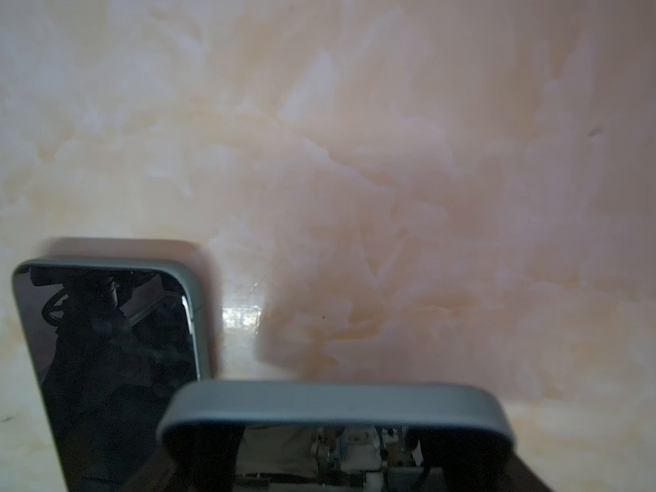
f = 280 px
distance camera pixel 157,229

4.1 inches

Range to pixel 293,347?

4.3 inches

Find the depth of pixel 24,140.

4.0 inches

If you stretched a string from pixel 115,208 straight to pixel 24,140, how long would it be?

1.5 inches

